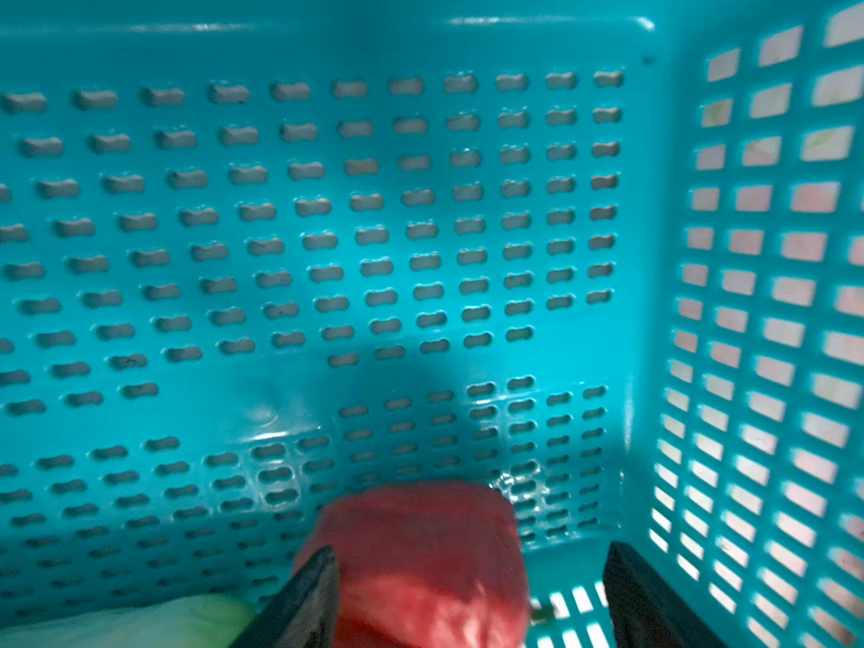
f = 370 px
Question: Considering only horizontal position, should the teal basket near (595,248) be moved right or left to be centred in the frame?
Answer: Left

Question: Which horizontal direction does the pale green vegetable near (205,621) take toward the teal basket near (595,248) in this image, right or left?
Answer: Right

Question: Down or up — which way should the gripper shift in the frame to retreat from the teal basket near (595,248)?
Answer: Down

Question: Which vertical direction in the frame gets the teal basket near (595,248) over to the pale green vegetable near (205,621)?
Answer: Down

